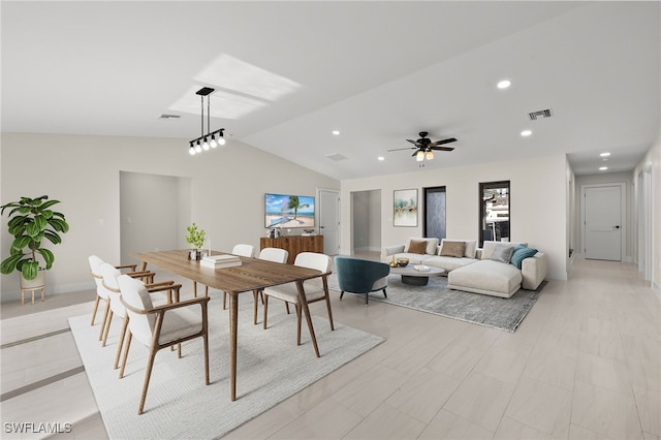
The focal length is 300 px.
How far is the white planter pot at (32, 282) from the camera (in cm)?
426.2
